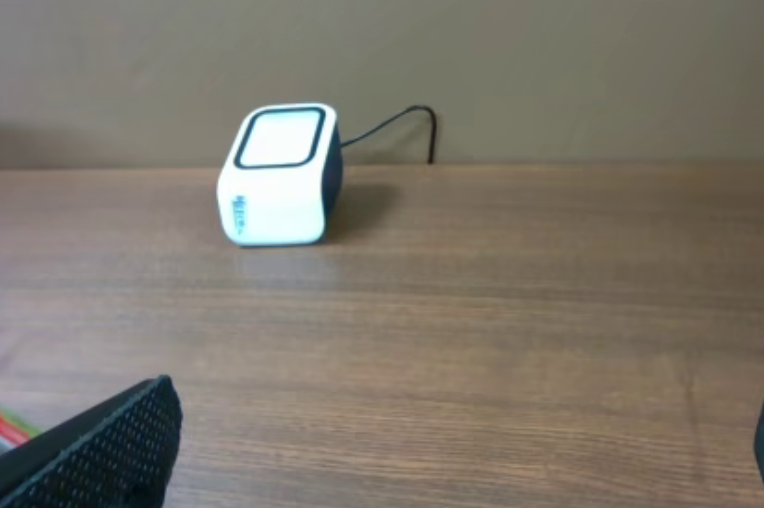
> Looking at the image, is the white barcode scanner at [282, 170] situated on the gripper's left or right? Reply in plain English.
The white barcode scanner at [282, 170] lies to the gripper's left.
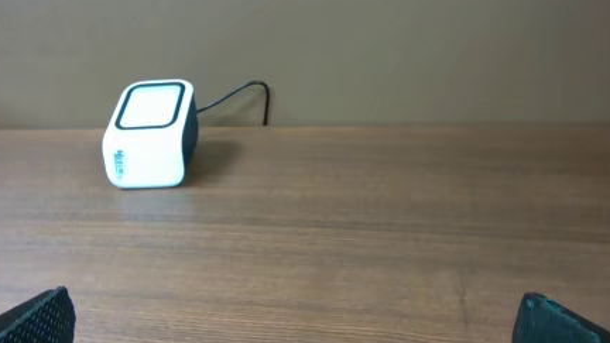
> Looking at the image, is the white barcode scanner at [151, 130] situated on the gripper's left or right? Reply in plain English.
The white barcode scanner at [151, 130] lies to the gripper's left.
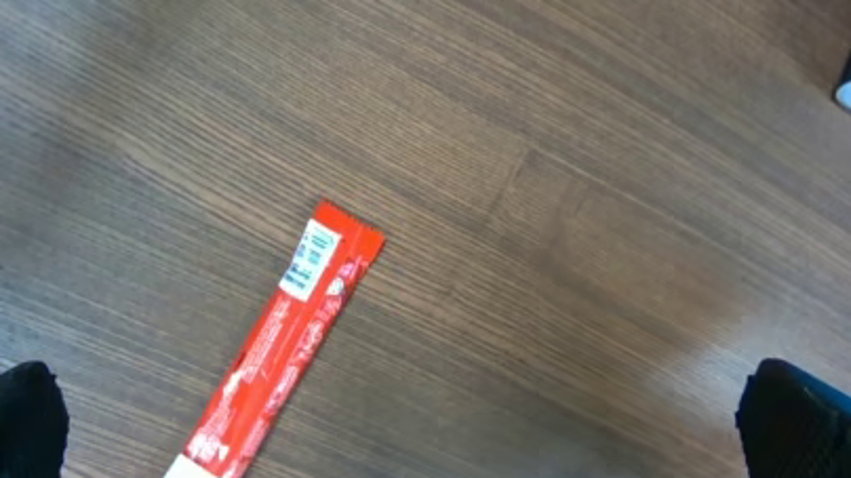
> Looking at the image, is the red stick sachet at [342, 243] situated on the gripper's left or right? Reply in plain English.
The red stick sachet at [342, 243] lies to the gripper's left.
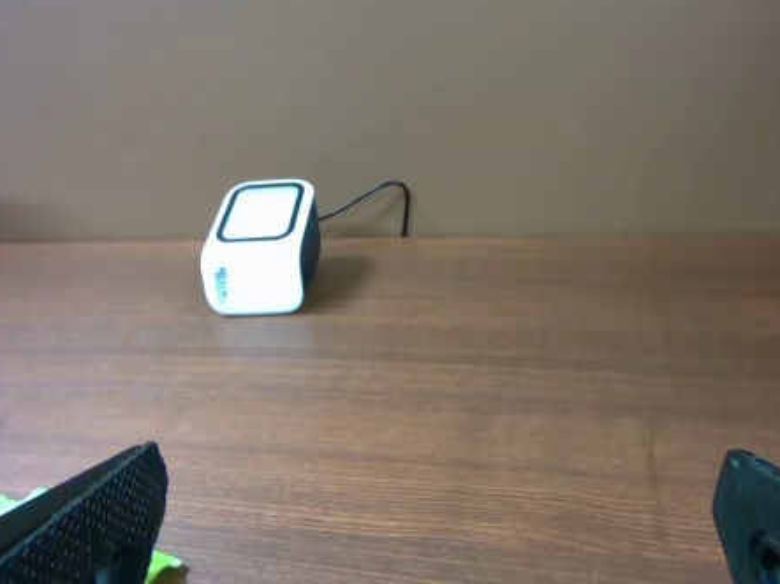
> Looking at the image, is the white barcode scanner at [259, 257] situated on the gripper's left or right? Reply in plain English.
The white barcode scanner at [259, 257] lies to the gripper's left.
